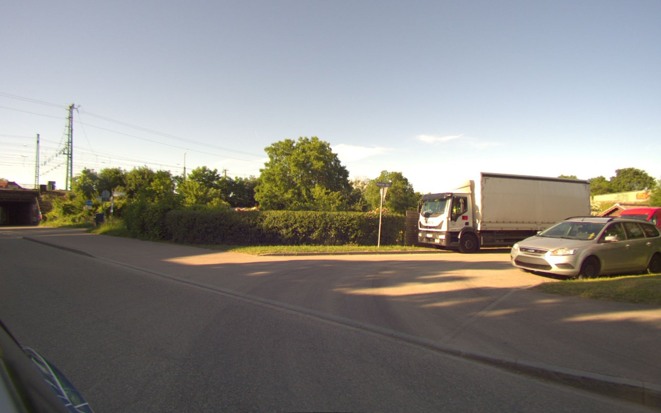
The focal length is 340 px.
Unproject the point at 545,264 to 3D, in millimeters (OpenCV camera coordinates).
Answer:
(5197, 1365, 8102)

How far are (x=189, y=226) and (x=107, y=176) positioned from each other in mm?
54851

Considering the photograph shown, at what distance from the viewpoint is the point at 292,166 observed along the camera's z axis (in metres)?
48.9

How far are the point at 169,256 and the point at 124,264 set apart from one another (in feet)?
7.81

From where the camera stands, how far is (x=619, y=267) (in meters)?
8.10

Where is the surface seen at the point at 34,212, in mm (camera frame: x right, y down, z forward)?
(-48020, 1105, 56647)

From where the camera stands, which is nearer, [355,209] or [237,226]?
[237,226]

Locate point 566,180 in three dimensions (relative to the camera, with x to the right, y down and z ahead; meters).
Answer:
(12.13, -1.23, 17.31)

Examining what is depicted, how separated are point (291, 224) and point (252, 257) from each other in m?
3.34

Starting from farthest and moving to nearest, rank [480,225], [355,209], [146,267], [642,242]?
1. [355,209]
2. [480,225]
3. [146,267]
4. [642,242]

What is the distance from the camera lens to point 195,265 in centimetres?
1143

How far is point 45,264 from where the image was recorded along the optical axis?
463 inches

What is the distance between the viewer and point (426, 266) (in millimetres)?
10534

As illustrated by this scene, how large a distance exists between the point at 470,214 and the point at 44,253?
1995 cm

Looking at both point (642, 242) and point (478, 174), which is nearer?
point (642, 242)

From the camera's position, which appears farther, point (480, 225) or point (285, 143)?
point (285, 143)

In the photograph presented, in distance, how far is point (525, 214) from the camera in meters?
16.3

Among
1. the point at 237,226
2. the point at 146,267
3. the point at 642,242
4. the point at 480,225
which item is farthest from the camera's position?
the point at 237,226

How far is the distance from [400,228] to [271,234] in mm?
6373

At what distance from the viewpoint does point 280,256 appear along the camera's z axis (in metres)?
13.1

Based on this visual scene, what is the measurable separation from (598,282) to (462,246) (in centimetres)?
818

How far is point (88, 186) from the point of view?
58.4 meters

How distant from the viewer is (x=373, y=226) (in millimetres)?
16553
